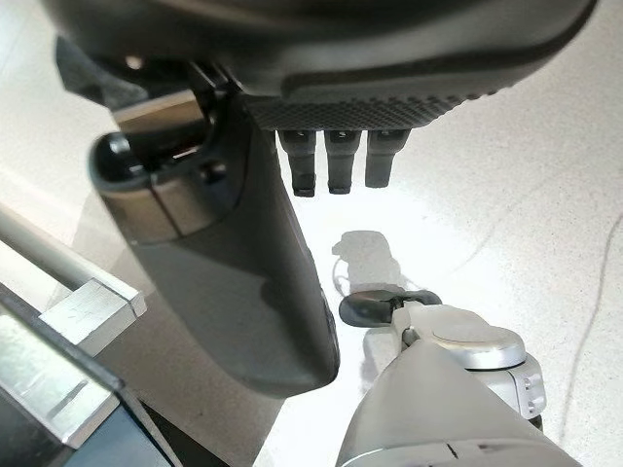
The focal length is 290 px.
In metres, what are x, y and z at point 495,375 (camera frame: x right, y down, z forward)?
(0.150, 0.106, 0.237)

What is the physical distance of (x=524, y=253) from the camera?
0.58 metres

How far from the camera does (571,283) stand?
562 mm

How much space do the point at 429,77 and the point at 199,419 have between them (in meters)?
0.76

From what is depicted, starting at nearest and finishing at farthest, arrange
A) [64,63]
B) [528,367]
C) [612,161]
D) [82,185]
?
1. [64,63]
2. [528,367]
3. [612,161]
4. [82,185]

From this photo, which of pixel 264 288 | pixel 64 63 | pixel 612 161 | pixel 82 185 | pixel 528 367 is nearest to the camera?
pixel 64 63

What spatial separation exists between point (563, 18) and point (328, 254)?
0.60 metres

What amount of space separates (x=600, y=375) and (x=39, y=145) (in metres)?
1.43

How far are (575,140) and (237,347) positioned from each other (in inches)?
30.62

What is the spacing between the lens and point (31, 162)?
0.83 metres

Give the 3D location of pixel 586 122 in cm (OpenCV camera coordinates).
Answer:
(55.2, -24.1, 58.2)

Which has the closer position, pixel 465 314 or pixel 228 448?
pixel 465 314

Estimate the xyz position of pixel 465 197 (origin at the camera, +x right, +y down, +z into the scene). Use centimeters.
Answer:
(32.2, -9.5, 60.7)

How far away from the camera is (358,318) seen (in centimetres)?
60.8

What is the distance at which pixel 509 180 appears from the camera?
0.59 m

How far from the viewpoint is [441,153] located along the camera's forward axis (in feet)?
2.07

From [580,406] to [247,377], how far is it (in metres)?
0.74

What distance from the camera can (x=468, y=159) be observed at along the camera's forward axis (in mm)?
616

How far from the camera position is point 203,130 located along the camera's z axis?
2.16 inches

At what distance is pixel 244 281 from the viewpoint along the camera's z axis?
68 mm

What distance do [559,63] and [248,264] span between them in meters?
0.85

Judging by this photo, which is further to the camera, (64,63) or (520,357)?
(520,357)

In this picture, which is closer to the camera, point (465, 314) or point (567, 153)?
point (465, 314)
